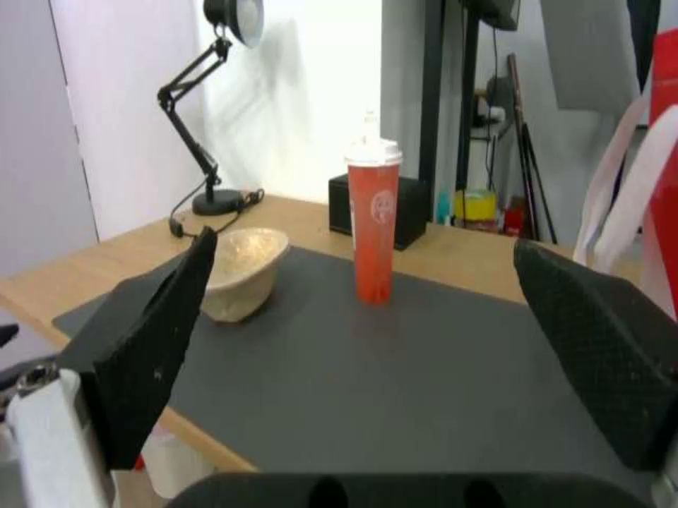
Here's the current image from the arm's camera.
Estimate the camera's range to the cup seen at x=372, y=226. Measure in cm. 51.2 cm, roughly.
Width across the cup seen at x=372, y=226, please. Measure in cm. Roughly 7.0 cm.
